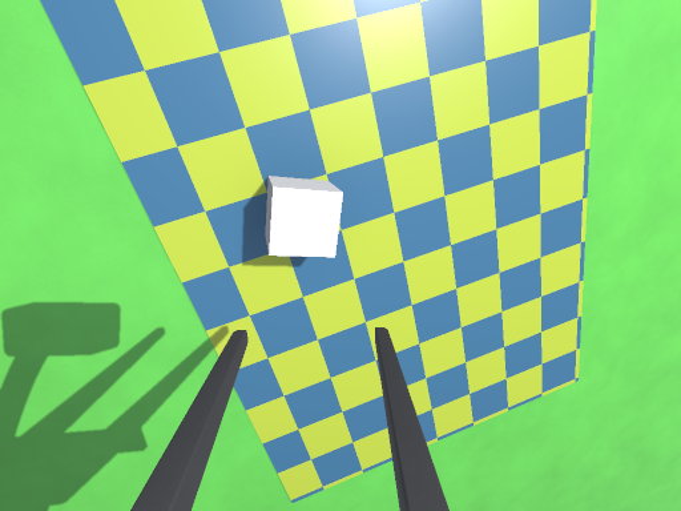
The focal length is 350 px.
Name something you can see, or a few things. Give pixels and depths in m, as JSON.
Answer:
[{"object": "cube", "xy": [302, 217], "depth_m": 0.203}]

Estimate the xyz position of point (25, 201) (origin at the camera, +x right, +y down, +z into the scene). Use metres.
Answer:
(-0.180, -0.031, 0.203)

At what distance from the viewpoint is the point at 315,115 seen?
0.223 meters

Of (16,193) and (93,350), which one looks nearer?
(16,193)

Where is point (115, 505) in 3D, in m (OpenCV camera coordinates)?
(-0.187, 0.207, 0.295)

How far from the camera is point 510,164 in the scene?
270 millimetres

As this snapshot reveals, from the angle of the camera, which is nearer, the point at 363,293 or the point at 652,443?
the point at 363,293

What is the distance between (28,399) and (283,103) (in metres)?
0.266

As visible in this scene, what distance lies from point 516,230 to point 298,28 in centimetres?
22.2

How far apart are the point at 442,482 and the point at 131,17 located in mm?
484

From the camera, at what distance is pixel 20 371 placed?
0.236 m

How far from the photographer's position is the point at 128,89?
195 millimetres

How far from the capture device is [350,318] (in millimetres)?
285

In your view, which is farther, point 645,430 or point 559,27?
point 645,430

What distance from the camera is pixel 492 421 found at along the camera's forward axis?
1.239ft

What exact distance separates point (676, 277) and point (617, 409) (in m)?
0.174

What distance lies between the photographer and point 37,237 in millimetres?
211

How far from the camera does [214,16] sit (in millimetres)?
193
